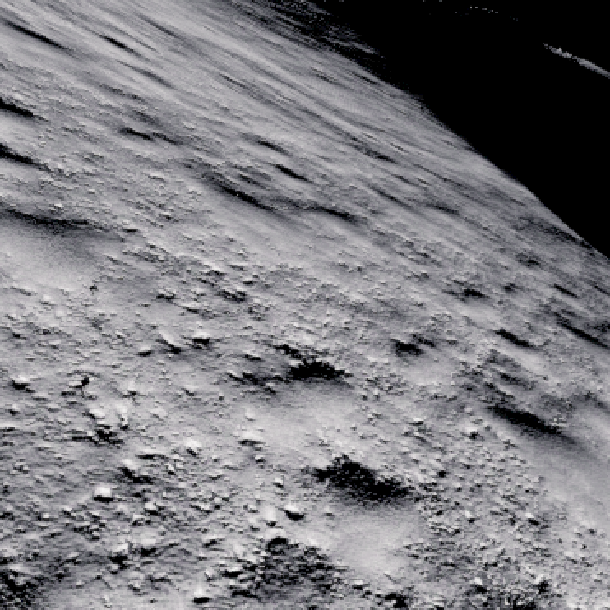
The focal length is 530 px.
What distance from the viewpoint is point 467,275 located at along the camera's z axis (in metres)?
7.99

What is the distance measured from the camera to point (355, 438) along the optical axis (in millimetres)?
3603

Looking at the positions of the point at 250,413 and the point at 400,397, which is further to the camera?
the point at 400,397

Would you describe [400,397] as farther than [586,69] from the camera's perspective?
No

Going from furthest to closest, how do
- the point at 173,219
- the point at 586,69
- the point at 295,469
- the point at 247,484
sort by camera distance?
1. the point at 586,69
2. the point at 173,219
3. the point at 295,469
4. the point at 247,484

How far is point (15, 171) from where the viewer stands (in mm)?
4659

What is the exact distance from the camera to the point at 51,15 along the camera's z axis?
9.20 meters

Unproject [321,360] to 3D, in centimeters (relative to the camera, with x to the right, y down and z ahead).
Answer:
(15, 46, 424)

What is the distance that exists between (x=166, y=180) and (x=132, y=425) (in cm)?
362

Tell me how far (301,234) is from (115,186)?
2.06m

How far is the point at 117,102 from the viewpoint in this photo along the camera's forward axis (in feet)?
23.7

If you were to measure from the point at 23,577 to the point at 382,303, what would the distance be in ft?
13.9

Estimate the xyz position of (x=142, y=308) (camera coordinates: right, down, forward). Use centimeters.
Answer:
(-110, 3, 383)

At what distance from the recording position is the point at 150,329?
367cm

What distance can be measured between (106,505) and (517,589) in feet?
7.91

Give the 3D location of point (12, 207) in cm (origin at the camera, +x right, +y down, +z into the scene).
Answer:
(-210, -70, 419)

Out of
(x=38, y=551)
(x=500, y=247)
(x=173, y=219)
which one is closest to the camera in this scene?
(x=38, y=551)

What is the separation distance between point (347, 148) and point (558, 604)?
9.91 m

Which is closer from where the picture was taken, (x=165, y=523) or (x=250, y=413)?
(x=165, y=523)

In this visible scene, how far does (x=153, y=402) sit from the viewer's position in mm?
3120

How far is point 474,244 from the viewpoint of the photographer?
9.80m

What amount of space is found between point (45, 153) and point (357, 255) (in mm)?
3390

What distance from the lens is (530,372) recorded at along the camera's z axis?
592 cm
